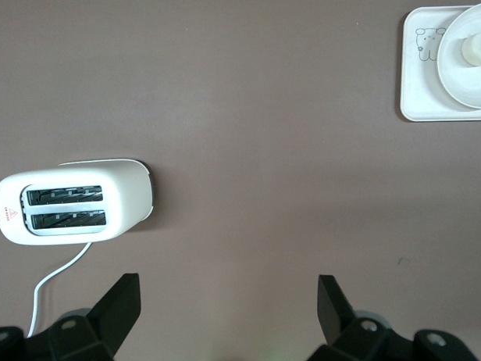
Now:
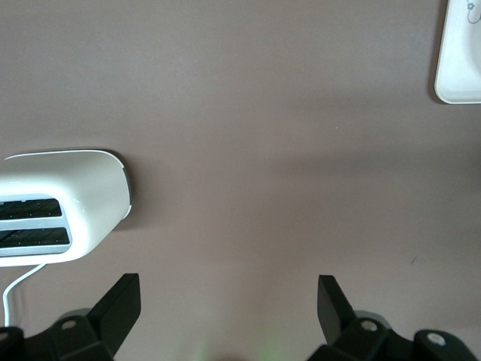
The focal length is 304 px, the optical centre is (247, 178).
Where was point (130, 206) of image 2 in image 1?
[152, 207]
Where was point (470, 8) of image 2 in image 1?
[420, 50]
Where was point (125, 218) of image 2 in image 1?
[147, 218]
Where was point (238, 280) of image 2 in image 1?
[243, 279]
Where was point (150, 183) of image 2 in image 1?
[169, 188]
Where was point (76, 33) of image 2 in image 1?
[120, 70]
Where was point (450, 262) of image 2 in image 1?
[433, 262]
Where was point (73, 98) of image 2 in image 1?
[113, 119]
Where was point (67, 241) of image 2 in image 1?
[104, 223]
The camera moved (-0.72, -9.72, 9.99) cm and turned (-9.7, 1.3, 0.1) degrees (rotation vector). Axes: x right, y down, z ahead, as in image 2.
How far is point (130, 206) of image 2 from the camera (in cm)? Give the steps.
Match in image 1: (152, 207)
Lens distortion: small
Without the rotation = (152, 207) rotated by (9.7, -1.3, -0.1) degrees = (145, 156)
Parallax in y = 156 - 206 = -50 px
Pixels from centre = 156 - 178 = -22 px
Depth = (focal length * move down - pixels from centre * move ahead) / parallax = (304 * (-9.72) - (-22) * 9.99) / (-50) = (-2954.88 - (-219.78)) / (-50) = -2735.1 / (-50) = 54.7 cm
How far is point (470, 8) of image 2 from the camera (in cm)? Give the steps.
Match in image 1: (420, 50)
Lens distortion: small
Without the rotation = (420, 50) rotated by (9.7, -1.3, -0.1) degrees = (426, -14)
Parallax in x = 426 - 470 = -44 px
Pixels from centre = 426 - 247 = 179 px
Depth = (focal length * move right - pixels from centre * move ahead) / parallax = (304 * (-0.72) - 179 * 9.99) / (-44) = (-218.88 - 1788.21) / (-44) = -2007.09 / (-44) = 45.6 cm
